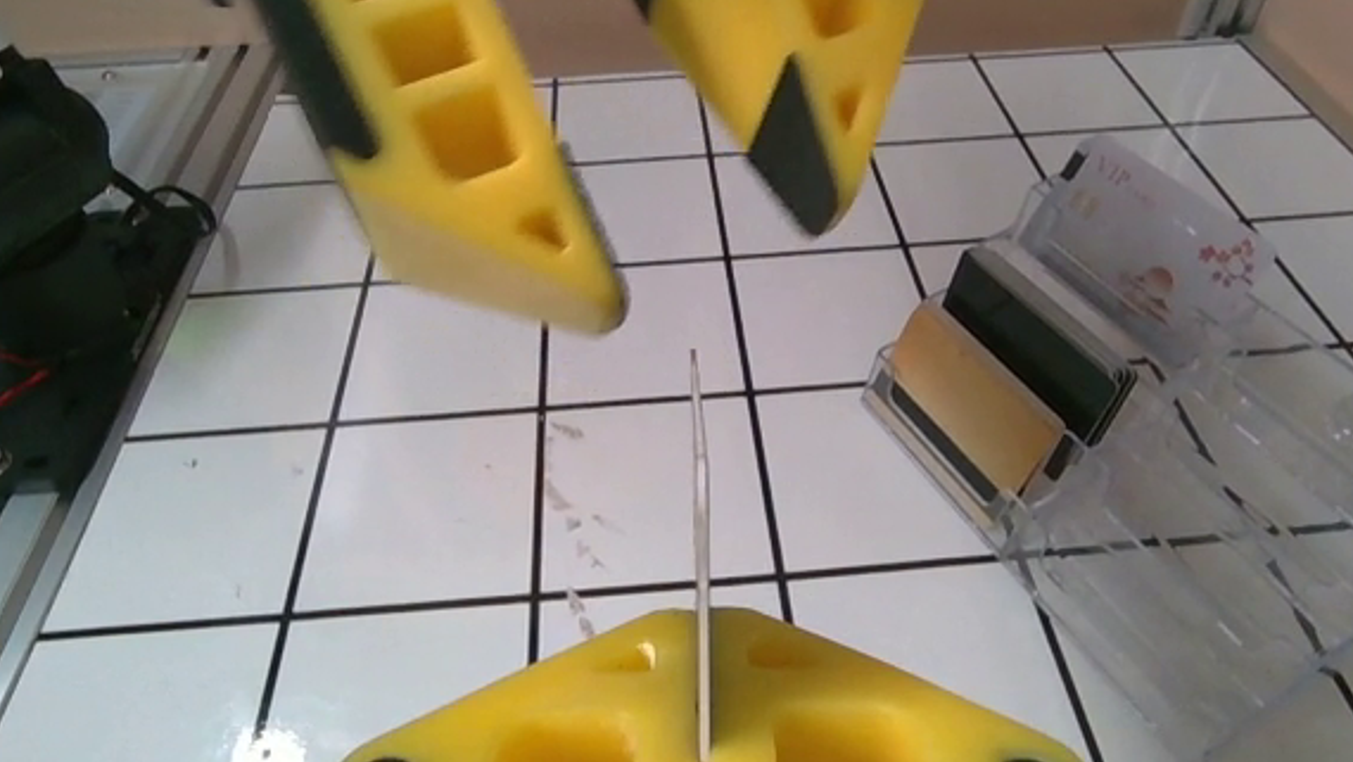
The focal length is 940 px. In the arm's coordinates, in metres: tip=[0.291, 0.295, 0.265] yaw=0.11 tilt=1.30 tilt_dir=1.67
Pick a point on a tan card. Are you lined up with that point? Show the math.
Tan card: pixel (972, 416)
Going straight down, the gripper lands: below the picture
Error right in the picture ≈ 0.120 m
Error up in the picture ≈ 0.218 m
Picture right, in the arm's axes = (cos(yaw), sin(yaw)) = (cos(0.11), sin(0.11)) = (0.994, 0.110)
Picture up, in the arm's axes = (-sin(yaw), cos(yaw)) = (-0.110, 0.994)
Move = error right * picture right + error up * picture up = 0.120 * (0.994, 0.110) + 0.218 * (-0.110, 0.994) = (0.095, 0.230) m
New position = tip + move = (0.291, 0.295) + (0.095, 0.230) = (0.386, 0.525) m
Length of the move = sqrt(0.095^2 + 0.230^2) = 0.249 m
Lined up (within 0.02 m)? 0.249 >= 0.02, so no
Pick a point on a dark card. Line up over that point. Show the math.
Dark card: pixel (1031, 335)
Going straight down, the gripper lands: below the picture
Error right in the picture ≈ 0.139 m
Error up in the picture ≈ 0.231 m
Picture right, in the arm's axes = (cos(yaw), sin(yaw)) = (cos(0.11), sin(0.11)) = (0.994, 0.110)
Picture up, in the arm's axes = (-sin(yaw), cos(yaw)) = (-0.110, 0.994)
Move = error right * picture right + error up * picture up = 0.139 * (0.994, 0.110) + 0.231 * (-0.110, 0.994) = (0.113, 0.245) m
New position = tip + move = (0.291, 0.295) + (0.113, 0.245) = (0.404, 0.540) m
Length of the move = sqrt(0.113^2 + 0.245^2) = 0.270 m
Lined up to begin with (within 0.02 m)? 0.270 >= 0.02, so no
